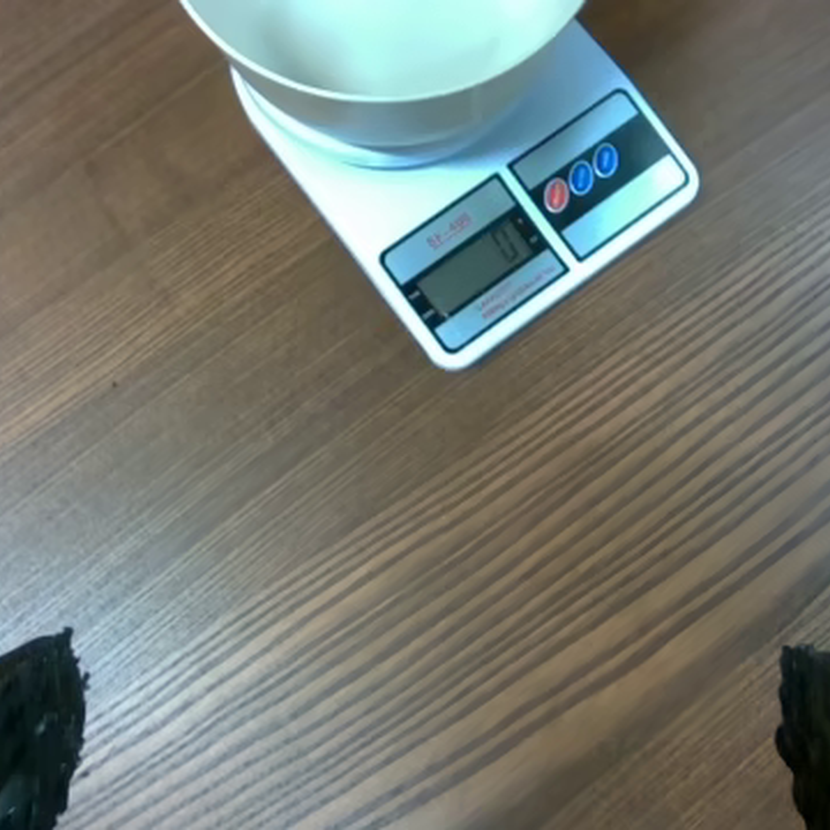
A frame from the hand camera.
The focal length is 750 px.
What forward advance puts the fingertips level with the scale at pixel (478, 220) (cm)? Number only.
26.8

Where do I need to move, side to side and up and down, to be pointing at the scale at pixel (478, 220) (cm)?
1.4 right / 0.4 up

